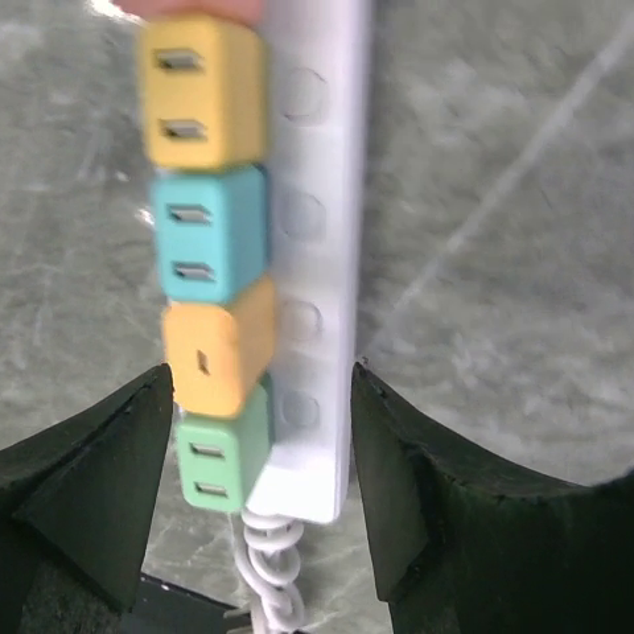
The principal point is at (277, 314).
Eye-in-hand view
Determine the vector, in cm, from the camera's origin to the yellow plug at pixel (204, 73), with components along x forward, y left, z up.

[14.0, 2.0, 6.5]

